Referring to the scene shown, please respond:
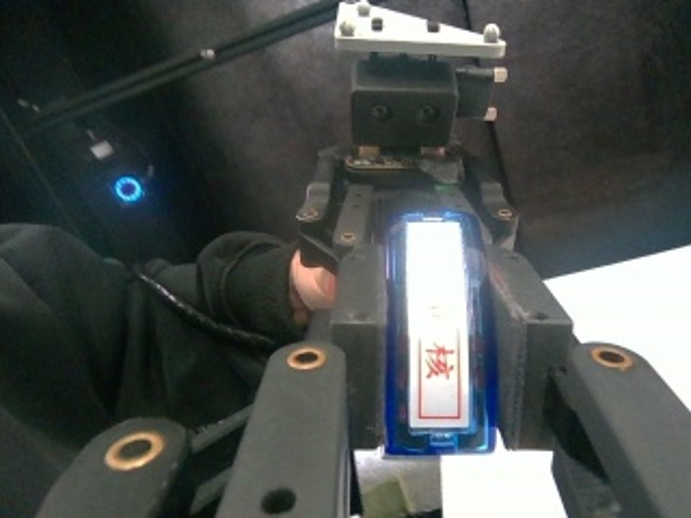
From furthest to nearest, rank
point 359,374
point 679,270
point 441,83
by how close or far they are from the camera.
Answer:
point 679,270, point 441,83, point 359,374

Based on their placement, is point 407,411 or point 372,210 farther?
point 372,210

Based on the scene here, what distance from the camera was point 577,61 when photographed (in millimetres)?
960

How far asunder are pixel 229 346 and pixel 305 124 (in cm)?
91.2

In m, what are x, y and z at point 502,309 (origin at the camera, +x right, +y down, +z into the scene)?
(0.027, 0.009, 0.078)

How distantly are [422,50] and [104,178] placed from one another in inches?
53.12

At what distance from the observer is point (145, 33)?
1.179 m

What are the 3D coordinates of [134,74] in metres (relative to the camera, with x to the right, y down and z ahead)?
(-0.513, -0.454, 1.197)

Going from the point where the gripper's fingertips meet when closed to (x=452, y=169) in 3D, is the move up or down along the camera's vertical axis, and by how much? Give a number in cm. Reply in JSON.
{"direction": "up", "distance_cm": 4.2}

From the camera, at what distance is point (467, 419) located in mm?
79

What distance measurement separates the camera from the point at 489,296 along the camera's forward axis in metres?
0.086

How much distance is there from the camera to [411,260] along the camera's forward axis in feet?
0.298

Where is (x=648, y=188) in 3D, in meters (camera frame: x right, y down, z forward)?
(0.719, -0.167, 1.046)

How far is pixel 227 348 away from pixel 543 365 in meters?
0.322

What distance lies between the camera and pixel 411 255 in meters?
0.092

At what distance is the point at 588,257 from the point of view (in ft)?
3.778

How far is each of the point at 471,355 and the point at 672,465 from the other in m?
0.039

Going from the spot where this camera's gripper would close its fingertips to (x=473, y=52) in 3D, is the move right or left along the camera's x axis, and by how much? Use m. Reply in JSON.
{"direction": "right", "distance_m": 0.026}

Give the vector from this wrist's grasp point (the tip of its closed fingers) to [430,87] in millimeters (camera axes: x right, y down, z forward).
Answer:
(12, -69, 58)

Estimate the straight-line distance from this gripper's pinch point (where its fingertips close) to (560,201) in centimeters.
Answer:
112.7

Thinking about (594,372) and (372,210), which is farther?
(372,210)

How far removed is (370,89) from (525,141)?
1.006 metres

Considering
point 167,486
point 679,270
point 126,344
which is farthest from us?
point 679,270

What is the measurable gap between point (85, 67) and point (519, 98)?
3.533 feet

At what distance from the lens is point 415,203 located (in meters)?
0.187

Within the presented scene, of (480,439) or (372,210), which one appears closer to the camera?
(480,439)

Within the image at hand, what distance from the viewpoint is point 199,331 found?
1.213 ft
